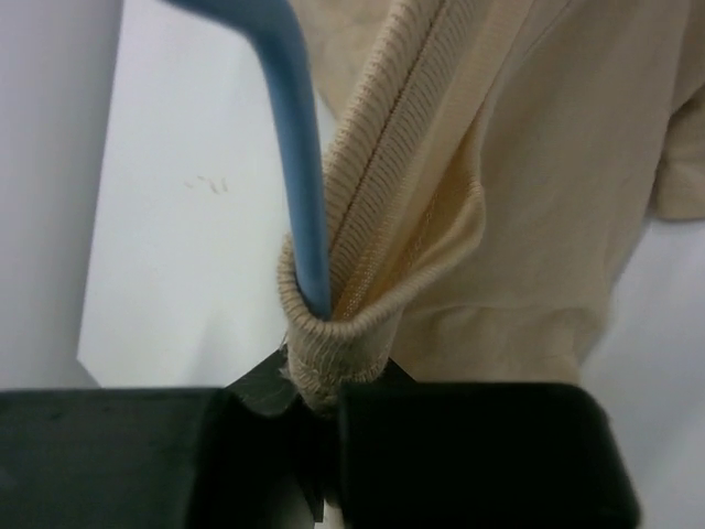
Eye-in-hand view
depth excess of point (x=219, y=371) over point (x=586, y=324): 0.21 m.
depth excess of point (x=160, y=68) over the ribbed collar near (x=329, y=351): 0.37 m.
depth excess of point (x=108, y=45) over point (x=223, y=285): 0.10 m.
depth excess of point (x=52, y=122) over point (x=346, y=56): 0.23 m.
d(the ribbed collar near (x=329, y=351), point (x=108, y=45)): 0.61 m.
